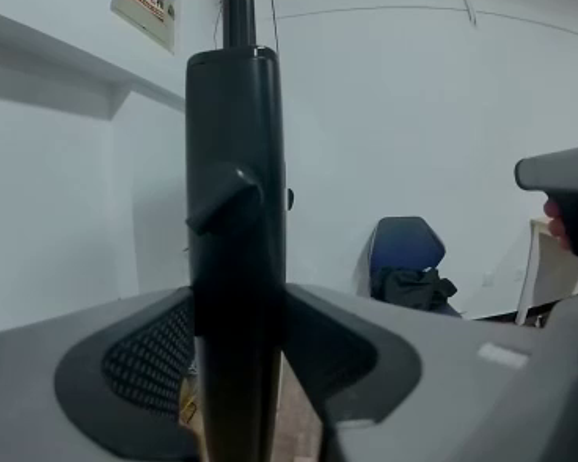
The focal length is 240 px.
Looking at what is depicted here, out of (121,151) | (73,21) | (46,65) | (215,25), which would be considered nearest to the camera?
(73,21)

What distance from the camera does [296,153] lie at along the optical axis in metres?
1.43

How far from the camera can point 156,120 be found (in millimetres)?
867

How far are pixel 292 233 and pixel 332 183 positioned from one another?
405mm

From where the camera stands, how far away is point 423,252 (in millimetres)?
1346

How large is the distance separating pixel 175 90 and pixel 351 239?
52.42 inches

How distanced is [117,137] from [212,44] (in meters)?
1.03

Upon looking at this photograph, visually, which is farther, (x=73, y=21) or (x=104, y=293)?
(x=104, y=293)

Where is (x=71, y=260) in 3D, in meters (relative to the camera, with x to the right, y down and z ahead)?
(-0.716, 0.141, 0.611)

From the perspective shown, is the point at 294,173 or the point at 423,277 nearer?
the point at 423,277

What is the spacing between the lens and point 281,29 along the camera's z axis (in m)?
1.21

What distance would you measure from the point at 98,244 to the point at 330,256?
1297mm

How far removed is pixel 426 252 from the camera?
1346 mm

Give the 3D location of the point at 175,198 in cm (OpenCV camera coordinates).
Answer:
(-56.6, -14.6, 108.8)

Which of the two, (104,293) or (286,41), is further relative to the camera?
(286,41)

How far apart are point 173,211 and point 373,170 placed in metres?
1.17

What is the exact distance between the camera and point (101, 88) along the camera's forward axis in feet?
2.01

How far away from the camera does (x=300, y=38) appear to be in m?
1.22

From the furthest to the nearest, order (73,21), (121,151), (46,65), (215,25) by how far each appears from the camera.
(215,25) > (121,151) > (46,65) > (73,21)

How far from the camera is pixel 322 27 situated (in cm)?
118.9

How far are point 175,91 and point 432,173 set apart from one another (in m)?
1.55

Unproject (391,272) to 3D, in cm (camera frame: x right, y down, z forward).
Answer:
(54.8, 23.2, 128.6)

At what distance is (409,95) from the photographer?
1272 mm
